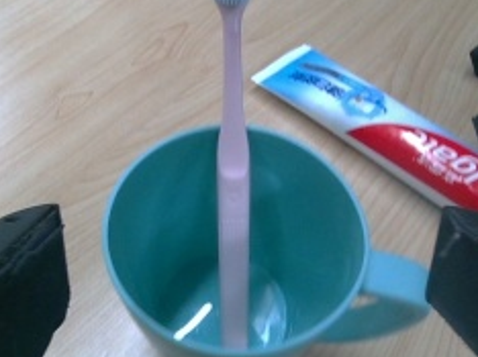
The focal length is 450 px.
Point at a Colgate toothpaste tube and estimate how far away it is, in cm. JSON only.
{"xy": [411, 147], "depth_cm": 26.0}
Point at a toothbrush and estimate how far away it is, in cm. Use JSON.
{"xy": [237, 280], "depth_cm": 18.2}
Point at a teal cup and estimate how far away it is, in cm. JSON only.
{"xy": [342, 302], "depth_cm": 13.6}
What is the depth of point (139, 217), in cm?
17.4
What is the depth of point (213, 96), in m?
0.310
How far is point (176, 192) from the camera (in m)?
0.185
